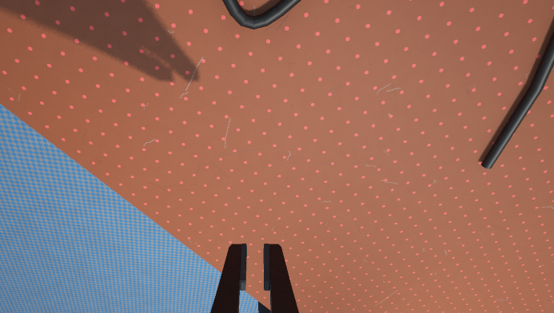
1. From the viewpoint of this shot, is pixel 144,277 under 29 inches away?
nope
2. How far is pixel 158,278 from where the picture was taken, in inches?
63.2 inches.
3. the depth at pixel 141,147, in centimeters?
18.2 centimeters.
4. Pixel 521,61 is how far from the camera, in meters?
Estimated at 0.166 meters.
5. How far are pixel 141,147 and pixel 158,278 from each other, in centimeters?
They're about 159.5 centimeters apart.
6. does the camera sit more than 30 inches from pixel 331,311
nope
